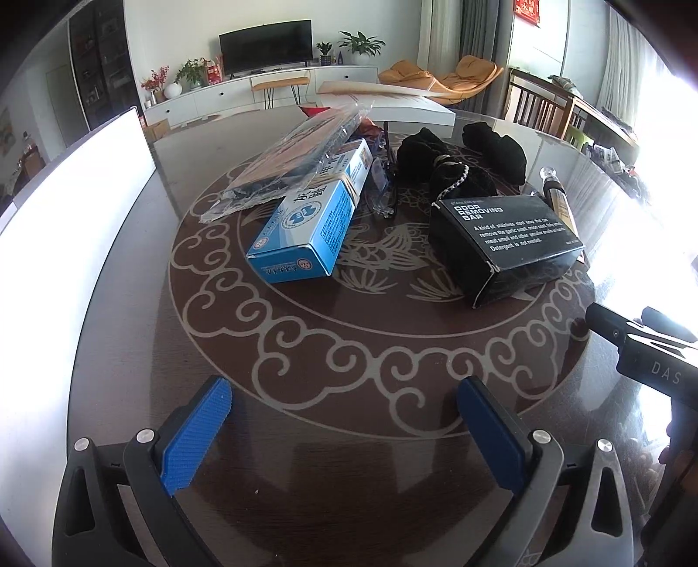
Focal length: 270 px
Which has the larger distance to the camera, the point at (304, 408) or the point at (209, 259)?
The point at (209, 259).
Say whether the point at (360, 475) sits closer to the lens than the point at (261, 294) does. Reply YES or NO.
YES.
Depth of the table located at (131, 349) from the viewer in meters?
Approx. 0.114 meters.
distance camera the point at (503, 111)
Measure in meters.
Approx. 1.364 meters.
Check the photo: how much farther is the point at (389, 298) than the point at (495, 248) in meters?
Approx. 0.022 meters.
